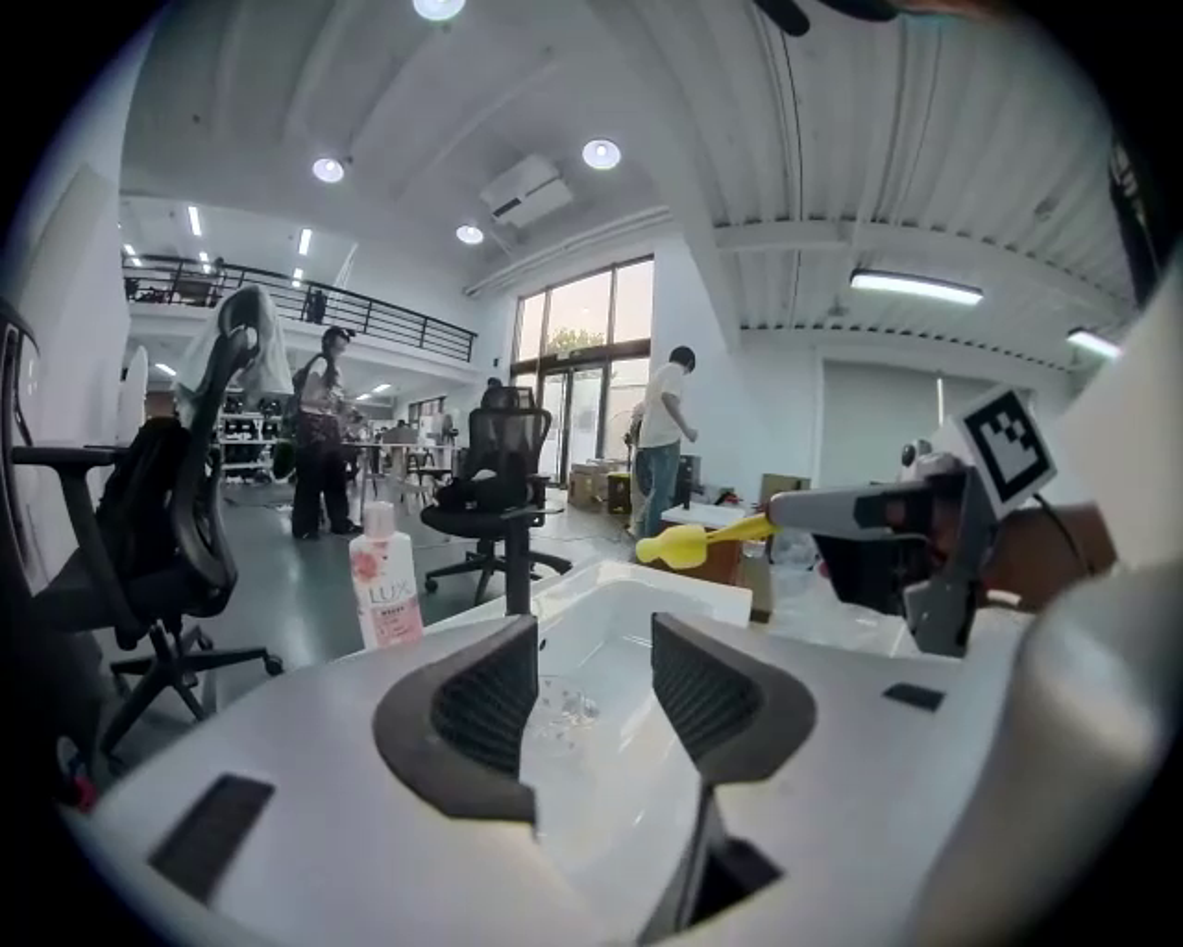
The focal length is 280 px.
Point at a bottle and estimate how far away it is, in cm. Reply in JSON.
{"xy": [379, 553], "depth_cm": 22.7}
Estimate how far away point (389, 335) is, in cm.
417.2
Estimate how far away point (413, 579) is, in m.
0.270
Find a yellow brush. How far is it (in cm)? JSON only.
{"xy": [679, 548], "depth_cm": 20.4}
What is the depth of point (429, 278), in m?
4.348
